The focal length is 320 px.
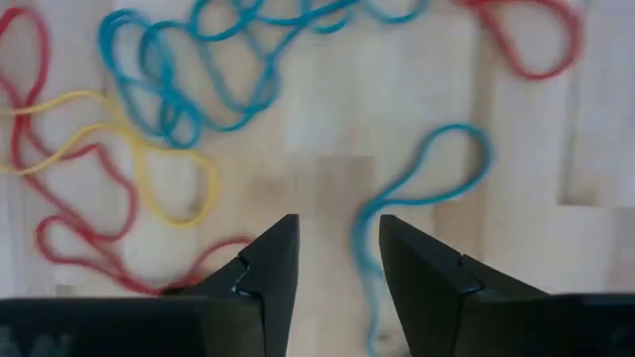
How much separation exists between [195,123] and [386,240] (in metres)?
0.115

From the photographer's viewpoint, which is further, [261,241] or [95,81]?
[95,81]

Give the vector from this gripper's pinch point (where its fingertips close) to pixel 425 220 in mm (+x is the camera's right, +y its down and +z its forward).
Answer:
(43, 3, 49)

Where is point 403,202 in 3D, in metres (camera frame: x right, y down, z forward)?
(0.042, 0.013, 0.158)

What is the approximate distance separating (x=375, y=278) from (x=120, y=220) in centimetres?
14.0

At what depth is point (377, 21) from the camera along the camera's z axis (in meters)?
0.151

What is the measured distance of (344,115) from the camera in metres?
0.157

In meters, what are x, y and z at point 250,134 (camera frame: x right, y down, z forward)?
(-0.033, -0.021, 0.163)

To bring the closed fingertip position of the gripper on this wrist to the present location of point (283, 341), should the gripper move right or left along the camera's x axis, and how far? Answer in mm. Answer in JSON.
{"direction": "left", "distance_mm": 19}

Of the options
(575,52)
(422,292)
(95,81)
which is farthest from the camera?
(95,81)

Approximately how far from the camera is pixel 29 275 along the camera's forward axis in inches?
7.29

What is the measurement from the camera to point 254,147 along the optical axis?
164 millimetres

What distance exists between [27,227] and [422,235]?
0.705 ft

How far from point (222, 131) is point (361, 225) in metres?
0.084

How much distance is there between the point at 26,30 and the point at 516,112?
25.2 centimetres

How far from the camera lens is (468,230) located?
0.156 m

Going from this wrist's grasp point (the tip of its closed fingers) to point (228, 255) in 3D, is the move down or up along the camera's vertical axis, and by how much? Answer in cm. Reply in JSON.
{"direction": "down", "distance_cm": 2.3}

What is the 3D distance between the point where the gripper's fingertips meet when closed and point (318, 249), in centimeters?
6.0

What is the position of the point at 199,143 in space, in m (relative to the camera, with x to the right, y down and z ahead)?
(-0.060, -0.017, 0.166)

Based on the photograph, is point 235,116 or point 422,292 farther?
point 235,116

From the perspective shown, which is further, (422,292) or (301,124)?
(301,124)

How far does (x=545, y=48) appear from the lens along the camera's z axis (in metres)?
0.144

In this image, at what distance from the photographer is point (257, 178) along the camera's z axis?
0.165 meters

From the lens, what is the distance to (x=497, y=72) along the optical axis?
14.7cm

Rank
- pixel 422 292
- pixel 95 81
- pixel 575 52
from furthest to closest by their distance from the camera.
pixel 95 81, pixel 575 52, pixel 422 292

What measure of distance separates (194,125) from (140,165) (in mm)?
38

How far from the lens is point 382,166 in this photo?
0.158 metres
